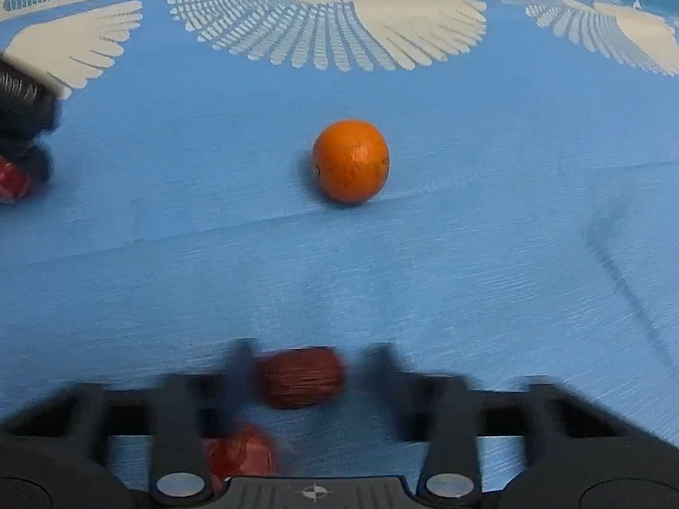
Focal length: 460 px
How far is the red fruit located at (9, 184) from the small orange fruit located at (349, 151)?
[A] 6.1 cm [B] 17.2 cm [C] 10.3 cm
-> [B] 17.2 cm
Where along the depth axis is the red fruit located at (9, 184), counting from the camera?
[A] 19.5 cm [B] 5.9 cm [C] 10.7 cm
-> [A] 19.5 cm
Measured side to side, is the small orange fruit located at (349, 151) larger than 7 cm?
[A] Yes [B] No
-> [B] No
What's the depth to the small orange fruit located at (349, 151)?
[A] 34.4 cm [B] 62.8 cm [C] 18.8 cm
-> [C] 18.8 cm
